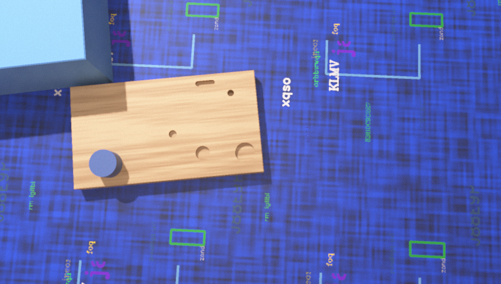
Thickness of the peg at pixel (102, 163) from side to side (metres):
0.02
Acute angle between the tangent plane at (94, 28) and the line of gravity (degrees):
0
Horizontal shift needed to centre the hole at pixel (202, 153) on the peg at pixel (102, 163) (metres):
0.08
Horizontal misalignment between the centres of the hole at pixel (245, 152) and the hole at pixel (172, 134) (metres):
0.06
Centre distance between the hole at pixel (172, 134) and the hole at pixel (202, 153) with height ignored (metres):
0.03
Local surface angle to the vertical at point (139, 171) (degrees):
90
